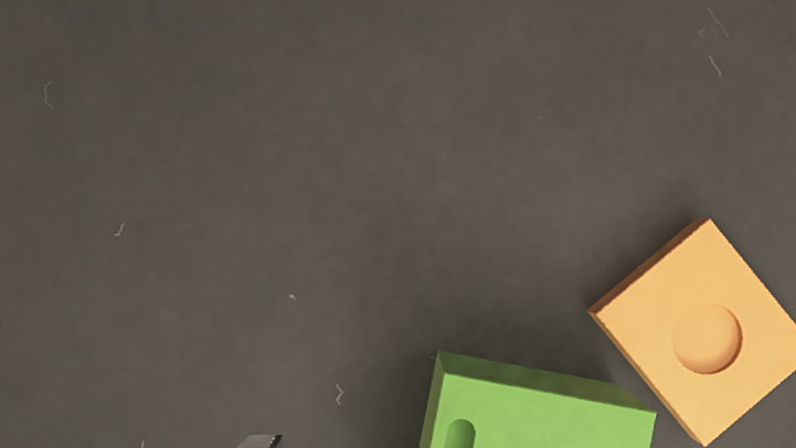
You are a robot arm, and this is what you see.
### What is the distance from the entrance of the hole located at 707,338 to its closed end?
~0.3 centimetres

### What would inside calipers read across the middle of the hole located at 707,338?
~3.3 centimetres

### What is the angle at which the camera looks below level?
~87°

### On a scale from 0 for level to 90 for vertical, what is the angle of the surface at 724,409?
~0°

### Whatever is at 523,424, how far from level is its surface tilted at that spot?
~0°

